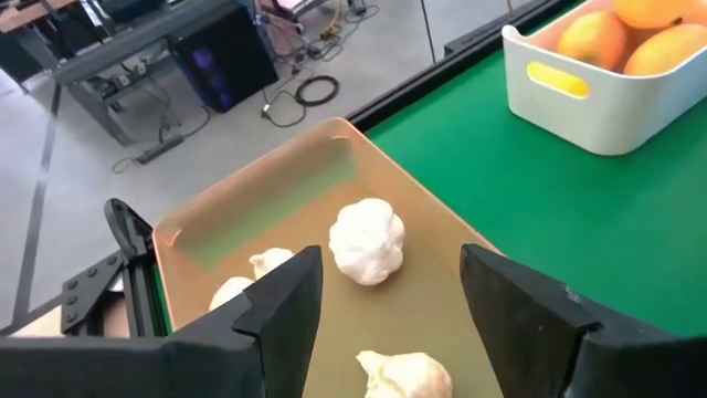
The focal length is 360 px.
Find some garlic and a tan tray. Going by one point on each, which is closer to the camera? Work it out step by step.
Garlic: at (367, 231), depth: about 25.2 cm
Tan tray: at (271, 208), depth: about 33.7 cm
Comparison: 25.2 < 33.7
Closer to the camera: garlic
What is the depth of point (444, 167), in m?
0.34
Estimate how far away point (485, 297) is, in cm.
8.8
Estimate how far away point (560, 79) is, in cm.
29.0
